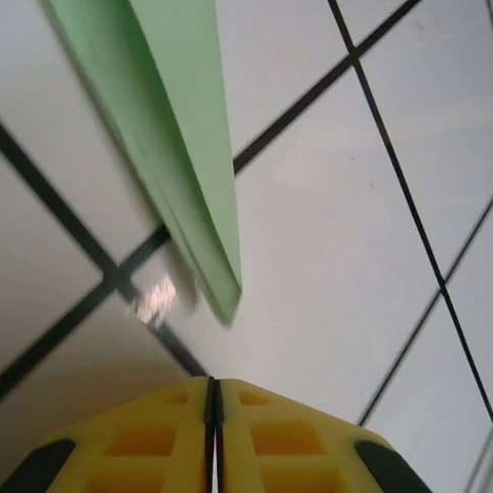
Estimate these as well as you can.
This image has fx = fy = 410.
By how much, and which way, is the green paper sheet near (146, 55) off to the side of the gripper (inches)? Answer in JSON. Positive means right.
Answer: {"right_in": -0.6}
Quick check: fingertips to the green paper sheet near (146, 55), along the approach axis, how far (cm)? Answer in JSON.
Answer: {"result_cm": 2.5}
